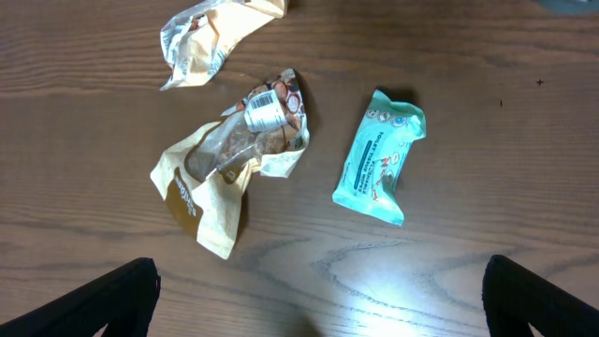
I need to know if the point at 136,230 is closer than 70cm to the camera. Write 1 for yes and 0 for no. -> 1
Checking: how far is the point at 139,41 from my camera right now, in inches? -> Maybe 15.5in.
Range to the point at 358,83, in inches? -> 13.1in or so.
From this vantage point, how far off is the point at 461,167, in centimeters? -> 31.0cm, roughly.
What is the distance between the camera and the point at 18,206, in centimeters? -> The camera is 44.8cm from the point at 18,206.
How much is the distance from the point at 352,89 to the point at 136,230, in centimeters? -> roughly 33.1cm
